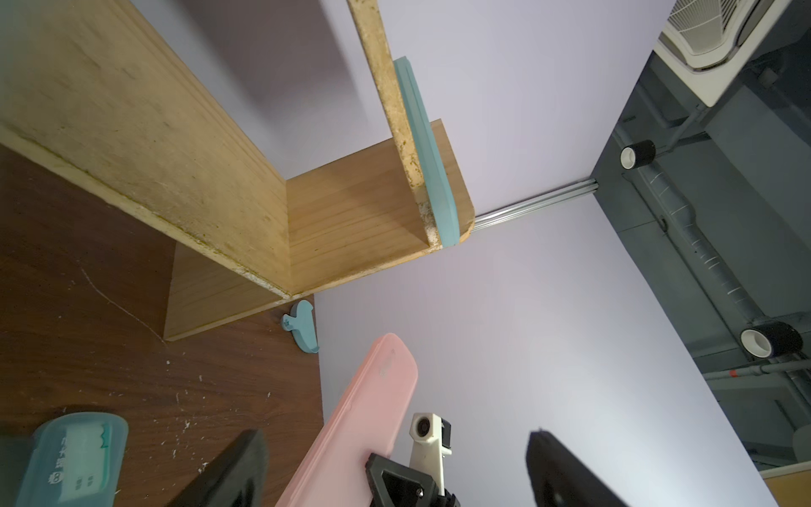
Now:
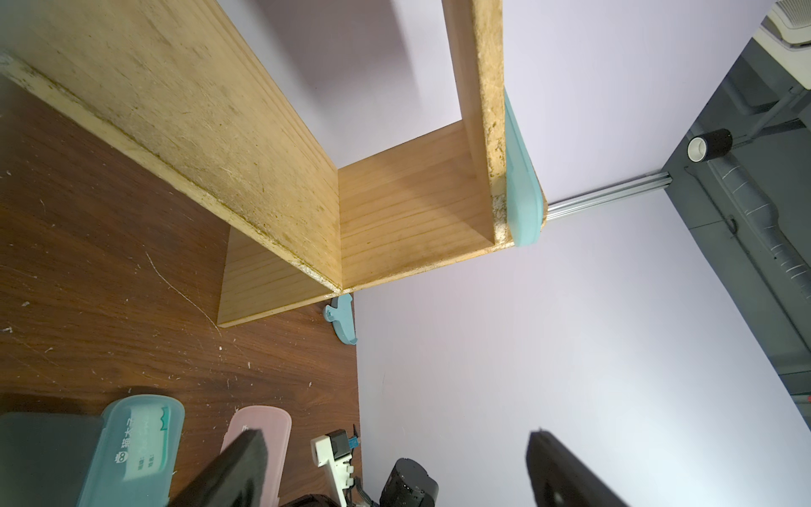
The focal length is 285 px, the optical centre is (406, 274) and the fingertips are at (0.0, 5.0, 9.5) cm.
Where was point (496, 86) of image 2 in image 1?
[399, 112]
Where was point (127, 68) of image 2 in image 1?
[52, 90]
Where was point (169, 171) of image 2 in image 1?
[100, 186]
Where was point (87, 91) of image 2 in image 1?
[10, 113]
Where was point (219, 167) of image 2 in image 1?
[154, 181]
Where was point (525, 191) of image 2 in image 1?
[440, 198]
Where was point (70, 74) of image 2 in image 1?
out of view
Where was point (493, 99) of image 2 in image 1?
[398, 122]
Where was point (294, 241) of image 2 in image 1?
[237, 250]
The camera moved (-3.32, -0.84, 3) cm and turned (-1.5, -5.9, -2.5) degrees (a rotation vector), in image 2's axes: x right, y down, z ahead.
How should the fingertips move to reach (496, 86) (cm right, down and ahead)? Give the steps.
Match in image 1: (399, 112)
Lens distortion: small
Corrected for the turn = (399, 112) rotated by (1.5, 5.9, 2.5) degrees = (436, 102)
Shift in x = 436 - 496 = -60 px
Pixels from centre = 436 - 406 = 30 px
Depth = (focal length * move right - pixels from centre * move ahead) / shift = (285 * (-3.32) - 30 * 3) / (-60) = (-946.2 - 90) / (-60) = -1036.2 / (-60) = 17.3 cm
Right of the camera: about 5.5 cm
Down from the camera: about -10.7 cm
Offset = (right, down, depth) - fingertips = (5.5, -10.7, 17.3) - (0.0, 5.0, 9.5) = (5.5, -15.7, 7.8) cm
Would closing now pinch that exact spot? no
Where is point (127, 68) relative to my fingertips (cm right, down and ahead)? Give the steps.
Match in image 1: (52, 90)
Lens distortion: small
Corrected for the turn = (52, 90) rotated by (1.5, 5.9, 2.5) degrees = (121, 87)
Shift in y = 87 - 68 = 19 px
Pixels from centre = 87 - 274 = -187 px
Depth = (focal length * move down - pixels from centre * move ahead) / shift = (285 * (-0.84) - (-187) * 3) / 19 = (-239.4 - (-561)) / 19 = 321.6 / 19 = 16.9 cm
Right of the camera: about -16.5 cm
Down from the camera: about -11.5 cm
Offset = (right, down, depth) - fingertips = (-16.5, -11.5, 16.9) - (0.0, 5.0, 9.5) = (-16.5, -16.5, 7.4) cm
Would closing now pinch that exact spot? no
